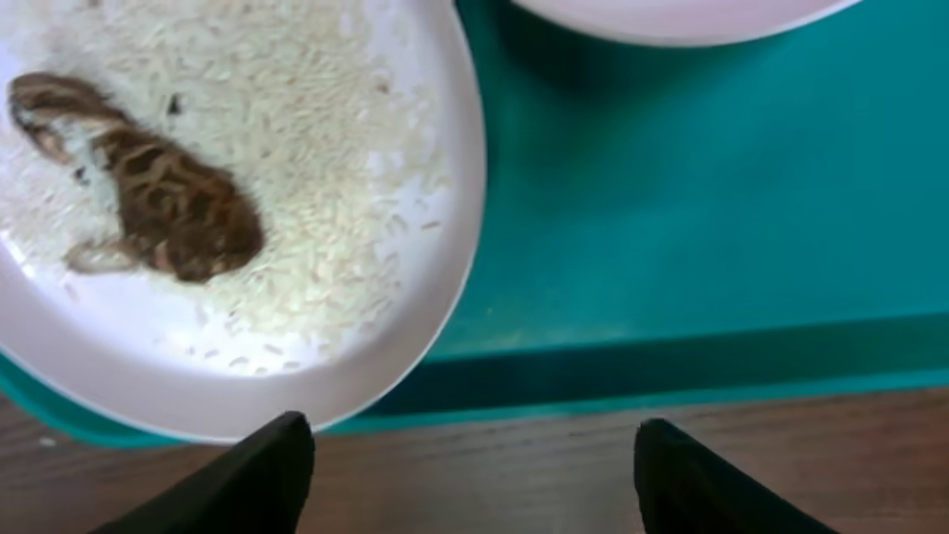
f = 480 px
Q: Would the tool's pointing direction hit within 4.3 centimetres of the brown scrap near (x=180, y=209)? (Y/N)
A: N
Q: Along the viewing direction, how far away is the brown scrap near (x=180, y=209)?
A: around 12.3 centimetres
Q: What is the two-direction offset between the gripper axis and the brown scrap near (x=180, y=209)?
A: left by 7.6 centimetres; up by 3.2 centimetres
